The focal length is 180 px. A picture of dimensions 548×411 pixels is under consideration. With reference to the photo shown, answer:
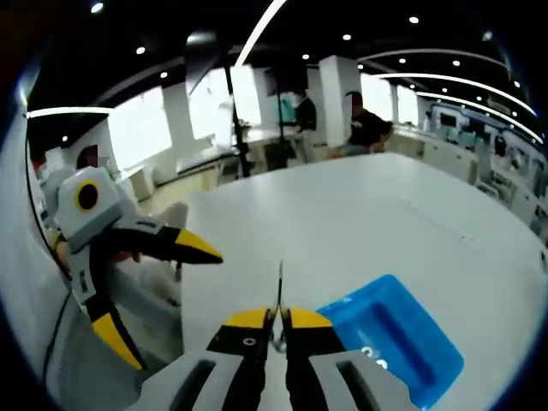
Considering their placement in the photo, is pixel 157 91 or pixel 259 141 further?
pixel 157 91

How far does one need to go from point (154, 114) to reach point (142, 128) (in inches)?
16.15

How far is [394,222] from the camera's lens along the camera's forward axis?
35.8 centimetres

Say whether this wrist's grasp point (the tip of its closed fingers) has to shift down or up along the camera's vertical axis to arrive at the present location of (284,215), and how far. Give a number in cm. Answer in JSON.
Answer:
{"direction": "up", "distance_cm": 7.0}

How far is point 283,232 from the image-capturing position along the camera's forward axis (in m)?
0.388

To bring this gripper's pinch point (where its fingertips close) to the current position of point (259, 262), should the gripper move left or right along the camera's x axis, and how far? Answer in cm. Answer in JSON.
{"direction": "left", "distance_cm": 3.3}

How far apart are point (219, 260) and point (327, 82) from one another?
13.241ft

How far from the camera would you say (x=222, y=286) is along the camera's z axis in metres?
0.280

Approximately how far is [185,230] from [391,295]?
25.3 centimetres

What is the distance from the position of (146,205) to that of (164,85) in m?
2.683

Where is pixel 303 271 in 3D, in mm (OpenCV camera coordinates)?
(45, 88, 288)

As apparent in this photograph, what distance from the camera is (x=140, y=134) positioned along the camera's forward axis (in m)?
2.877

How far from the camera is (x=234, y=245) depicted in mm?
370

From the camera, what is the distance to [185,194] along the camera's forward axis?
108.05 inches

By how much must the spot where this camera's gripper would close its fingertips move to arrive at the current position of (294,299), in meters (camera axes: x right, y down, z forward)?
(0.023, 0.056, 0.119)

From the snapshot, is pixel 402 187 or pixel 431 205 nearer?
pixel 431 205

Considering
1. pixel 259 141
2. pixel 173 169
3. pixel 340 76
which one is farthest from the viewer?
pixel 173 169

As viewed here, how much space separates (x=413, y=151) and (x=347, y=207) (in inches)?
113.50

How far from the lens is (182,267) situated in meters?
0.325

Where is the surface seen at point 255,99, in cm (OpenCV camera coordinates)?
(-46.3, -267.0, 341.1)

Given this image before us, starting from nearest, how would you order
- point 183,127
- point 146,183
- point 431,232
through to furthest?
point 431,232 → point 146,183 → point 183,127

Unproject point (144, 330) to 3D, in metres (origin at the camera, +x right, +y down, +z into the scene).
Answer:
(-0.182, 0.155, 0.163)

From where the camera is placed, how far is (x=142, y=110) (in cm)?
262.8

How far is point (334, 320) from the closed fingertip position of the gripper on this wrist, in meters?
0.111

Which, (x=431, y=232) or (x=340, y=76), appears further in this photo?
(x=340, y=76)

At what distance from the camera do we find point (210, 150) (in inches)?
35.42

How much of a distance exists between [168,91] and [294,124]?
10.777 feet
